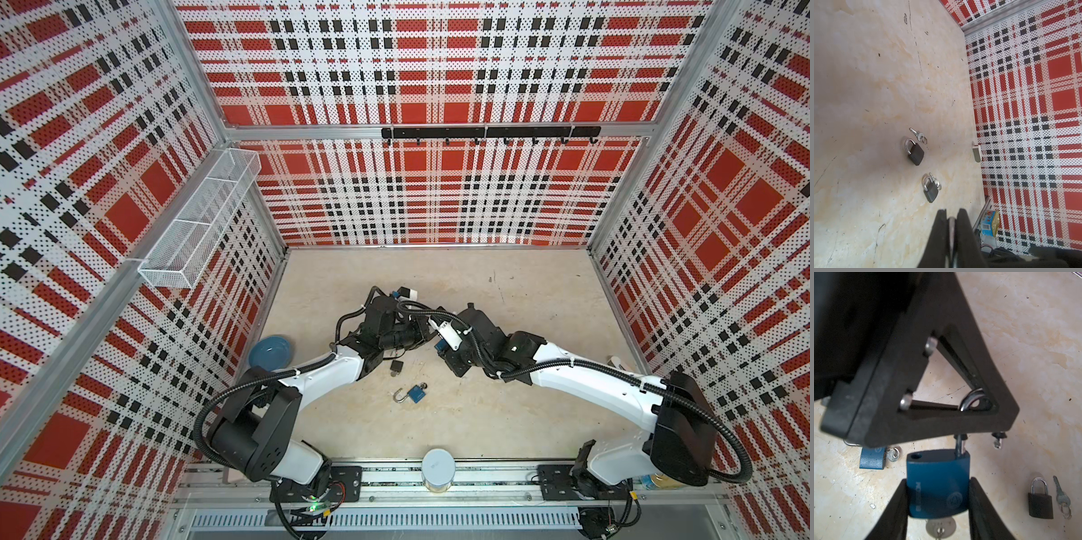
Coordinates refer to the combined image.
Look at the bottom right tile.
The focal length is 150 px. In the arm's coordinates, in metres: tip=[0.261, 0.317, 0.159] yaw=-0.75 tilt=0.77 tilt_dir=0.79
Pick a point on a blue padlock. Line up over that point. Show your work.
Blue padlock: at (936, 481)
Spot straight below the gripper: (934, 488)
Gap right in the picture ≈ 0.002 m
Gap up in the picture ≈ 0.006 m
Picture right, in the arm's axes = (cos(yaw), sin(yaw)) = (cos(-0.75), sin(-0.75)) = (0.732, -0.682)
Picture up, in the arm's axes = (-sin(yaw), cos(yaw)) = (0.682, 0.732)
Move = gap right * picture right + gap up * picture up = 0.002 * (0.732, -0.682) + 0.006 * (0.682, 0.732) = (0.006, 0.003) m
New position = tip + move = (0.261, 0.317) + (0.006, 0.003) = (0.267, 0.320) m
Length of the move = sqrt(0.006^2 + 0.003^2) = 0.007 m
Lined up before moving (within 0.02 m)? 0.007 < 0.02, so yes
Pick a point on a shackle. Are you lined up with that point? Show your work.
Shackle: at (972, 399)
Spot straight below the gripper: (934, 488)
Gap right in the picture ≈ 0.020 m
Gap up in the picture ≈ 0.046 m
Picture right, in the arm's axes = (cos(yaw), sin(yaw)) = (cos(-0.75), sin(-0.75)) = (0.732, -0.682)
Picture up, in the arm's axes = (-sin(yaw), cos(yaw)) = (0.682, 0.732)
Move = gap right * picture right + gap up * picture up = 0.020 * (0.732, -0.682) + 0.046 * (0.682, 0.732) = (0.046, 0.020) m
New position = tip + move = (0.261, 0.317) + (0.046, 0.020) = (0.307, 0.337) m
Length of the move = sqrt(0.046^2 + 0.020^2) = 0.050 m
Lined up (within 0.02 m)? 0.050 >= 0.02, so no
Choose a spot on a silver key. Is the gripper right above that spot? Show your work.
Silver key: at (940, 527)
Spot straight below the gripper: (934, 488)
Gap right in the picture ≈ 0.004 m
Gap up in the picture ≈ -0.019 m
Picture right, in the arm's axes = (cos(yaw), sin(yaw)) = (cos(-0.75), sin(-0.75)) = (0.732, -0.682)
Picture up, in the arm's axes = (-sin(yaw), cos(yaw)) = (0.682, 0.732)
Move = gap right * picture right + gap up * picture up = 0.004 * (0.732, -0.682) + (-0.019) * (0.682, 0.732) = (-0.010, -0.017) m
New position = tip + move = (0.261, 0.317) + (-0.010, -0.017) = (0.251, 0.300) m
Length of the move = sqrt((-0.010)^2 + (-0.017)^2) = 0.01972 m
Lined up (within 0.02 m)? 0.01972 < 0.02, so yes
